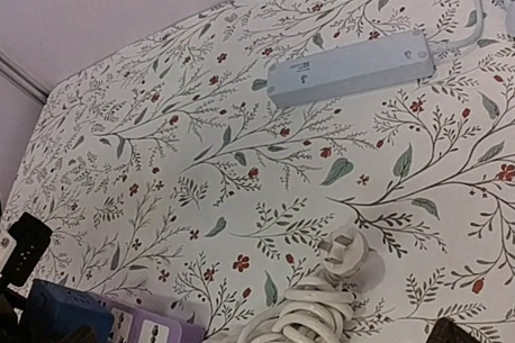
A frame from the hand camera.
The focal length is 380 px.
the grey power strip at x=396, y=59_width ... 1.9 inches
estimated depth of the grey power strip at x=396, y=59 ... 13.3 inches
